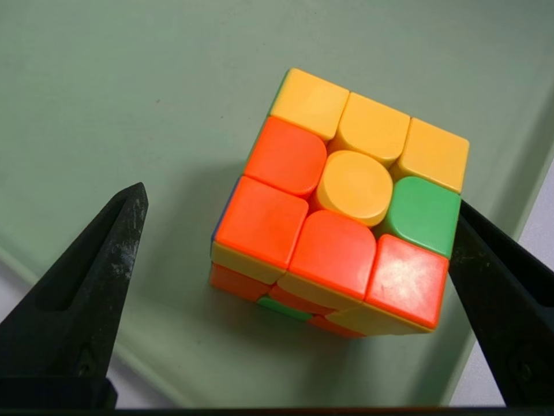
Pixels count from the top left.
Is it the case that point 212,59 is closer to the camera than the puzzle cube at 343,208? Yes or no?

no

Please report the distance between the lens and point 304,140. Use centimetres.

9.5

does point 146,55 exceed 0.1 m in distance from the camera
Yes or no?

yes

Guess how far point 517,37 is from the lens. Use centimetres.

21.0

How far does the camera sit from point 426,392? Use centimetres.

13.1

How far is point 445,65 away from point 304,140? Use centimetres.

13.7

